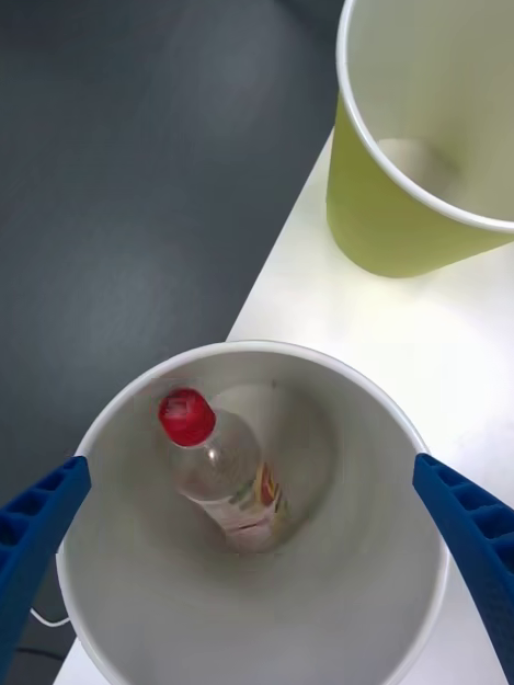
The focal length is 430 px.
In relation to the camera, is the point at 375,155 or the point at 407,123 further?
the point at 407,123

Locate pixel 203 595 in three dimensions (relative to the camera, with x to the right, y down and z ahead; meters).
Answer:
(-0.040, 0.189, 0.317)

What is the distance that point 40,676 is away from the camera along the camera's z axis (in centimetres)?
124.2

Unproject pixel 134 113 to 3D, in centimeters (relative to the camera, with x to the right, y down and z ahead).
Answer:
(-36.8, -68.8, 128.7)

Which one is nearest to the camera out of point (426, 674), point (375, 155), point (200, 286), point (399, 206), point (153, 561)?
point (375, 155)

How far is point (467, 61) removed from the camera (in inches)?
13.29

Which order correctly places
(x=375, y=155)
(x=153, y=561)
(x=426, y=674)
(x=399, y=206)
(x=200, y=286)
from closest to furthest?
(x=375, y=155) → (x=399, y=206) → (x=153, y=561) → (x=426, y=674) → (x=200, y=286)

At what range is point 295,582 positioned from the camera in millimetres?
341

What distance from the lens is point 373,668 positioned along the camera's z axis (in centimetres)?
22.9

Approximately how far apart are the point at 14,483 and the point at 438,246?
50.69 inches

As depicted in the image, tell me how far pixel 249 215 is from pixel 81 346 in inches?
24.05

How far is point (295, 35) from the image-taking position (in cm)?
127.7

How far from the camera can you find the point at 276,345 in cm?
23.3

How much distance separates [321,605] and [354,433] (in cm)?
12.4

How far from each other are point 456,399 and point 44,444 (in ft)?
3.674

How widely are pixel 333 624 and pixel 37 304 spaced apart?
1208 mm

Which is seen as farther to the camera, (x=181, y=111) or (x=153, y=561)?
(x=181, y=111)

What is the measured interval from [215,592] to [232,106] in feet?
4.268

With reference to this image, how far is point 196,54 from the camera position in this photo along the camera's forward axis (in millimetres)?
1297

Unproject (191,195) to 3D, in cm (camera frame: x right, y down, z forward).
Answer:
(-19.2, -42.9, 125.9)

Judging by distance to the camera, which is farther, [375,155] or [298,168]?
[298,168]

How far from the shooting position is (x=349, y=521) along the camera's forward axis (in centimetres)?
36.1

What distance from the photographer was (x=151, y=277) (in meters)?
1.239
